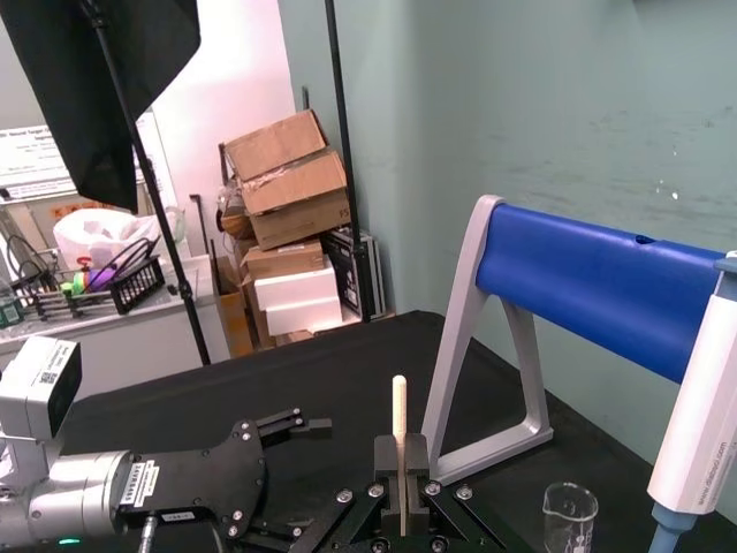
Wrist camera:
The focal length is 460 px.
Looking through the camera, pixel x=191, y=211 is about 247.4 centimetres away.
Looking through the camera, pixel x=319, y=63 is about 191.8 centimetres away.
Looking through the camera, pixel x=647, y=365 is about 25.1 centimetres away.
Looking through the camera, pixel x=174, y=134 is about 233.4 centimetres away.
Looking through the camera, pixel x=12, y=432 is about 23.0 centimetres away.
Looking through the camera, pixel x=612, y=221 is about 74.5 centimetres away.
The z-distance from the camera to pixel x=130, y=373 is 117.7 centimetres.
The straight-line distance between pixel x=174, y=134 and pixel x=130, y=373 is 158.6 centimetres.
